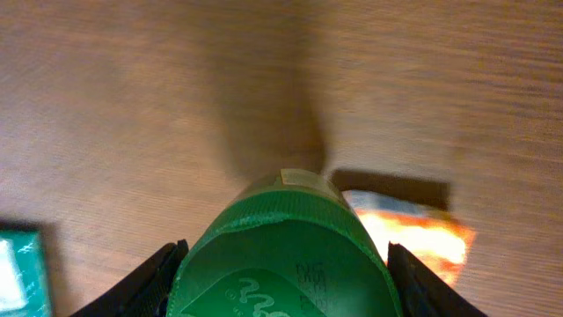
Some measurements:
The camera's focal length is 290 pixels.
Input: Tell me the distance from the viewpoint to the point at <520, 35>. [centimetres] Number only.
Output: 15.3
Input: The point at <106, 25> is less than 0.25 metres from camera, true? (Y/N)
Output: Y.
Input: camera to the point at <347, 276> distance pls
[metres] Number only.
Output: 0.070
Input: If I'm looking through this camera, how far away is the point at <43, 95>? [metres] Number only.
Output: 0.183
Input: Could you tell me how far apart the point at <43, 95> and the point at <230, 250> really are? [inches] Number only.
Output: 7.5
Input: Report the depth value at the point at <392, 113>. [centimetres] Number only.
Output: 17.0
